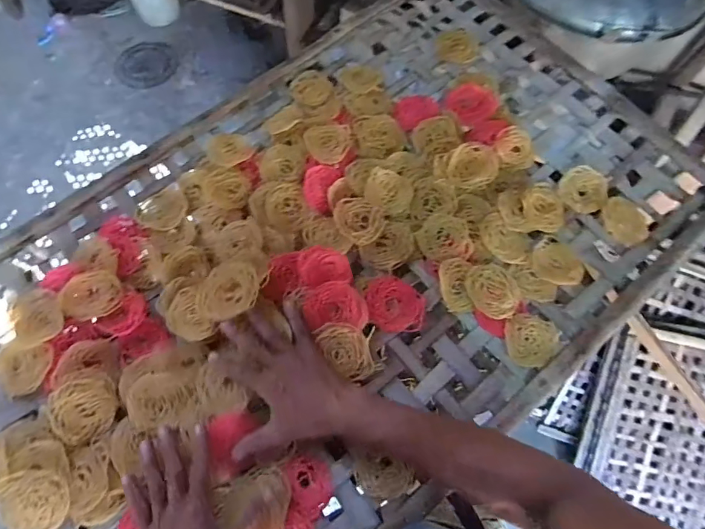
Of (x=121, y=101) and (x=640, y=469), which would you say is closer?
(x=640, y=469)

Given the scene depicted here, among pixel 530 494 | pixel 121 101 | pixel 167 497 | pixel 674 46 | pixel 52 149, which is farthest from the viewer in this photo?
pixel 121 101

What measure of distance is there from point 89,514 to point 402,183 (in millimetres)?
539

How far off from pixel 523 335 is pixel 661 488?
0.90 metres

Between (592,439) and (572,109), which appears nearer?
(572,109)

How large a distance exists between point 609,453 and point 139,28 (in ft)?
7.33

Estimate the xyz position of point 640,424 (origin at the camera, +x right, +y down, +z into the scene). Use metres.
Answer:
(0.692, 0.387, 1.116)

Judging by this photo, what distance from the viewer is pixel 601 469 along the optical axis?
3.730 feet

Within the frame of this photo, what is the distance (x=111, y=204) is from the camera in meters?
0.60

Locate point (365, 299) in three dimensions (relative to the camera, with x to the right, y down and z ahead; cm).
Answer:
(1.6, 4.6, 57.0)

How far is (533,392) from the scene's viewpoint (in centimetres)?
52.1

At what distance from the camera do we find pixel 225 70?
1.75 meters

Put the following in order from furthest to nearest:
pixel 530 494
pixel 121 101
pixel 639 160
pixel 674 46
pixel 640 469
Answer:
1. pixel 121 101
2. pixel 674 46
3. pixel 640 469
4. pixel 639 160
5. pixel 530 494

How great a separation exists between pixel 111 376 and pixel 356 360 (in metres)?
0.29

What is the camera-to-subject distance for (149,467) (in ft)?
1.51

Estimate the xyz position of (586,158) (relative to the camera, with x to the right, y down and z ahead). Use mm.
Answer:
(330, -151, 651)

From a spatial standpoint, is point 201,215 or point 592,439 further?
point 592,439

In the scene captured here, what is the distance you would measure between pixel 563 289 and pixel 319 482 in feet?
1.25

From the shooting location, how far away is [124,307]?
531 millimetres

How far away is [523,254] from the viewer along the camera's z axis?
0.59 m

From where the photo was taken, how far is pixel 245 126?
0.66 metres

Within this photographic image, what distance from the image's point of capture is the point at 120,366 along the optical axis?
525 mm

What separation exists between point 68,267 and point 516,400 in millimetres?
575
